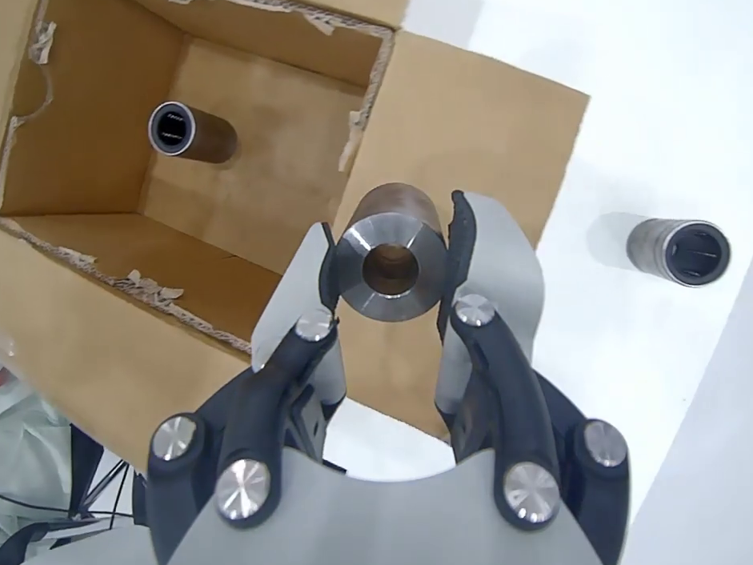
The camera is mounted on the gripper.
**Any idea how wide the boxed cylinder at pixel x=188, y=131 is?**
1.9 in

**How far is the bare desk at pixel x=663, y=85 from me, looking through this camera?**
13.4 in

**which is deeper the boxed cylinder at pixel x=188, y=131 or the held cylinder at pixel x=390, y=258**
the boxed cylinder

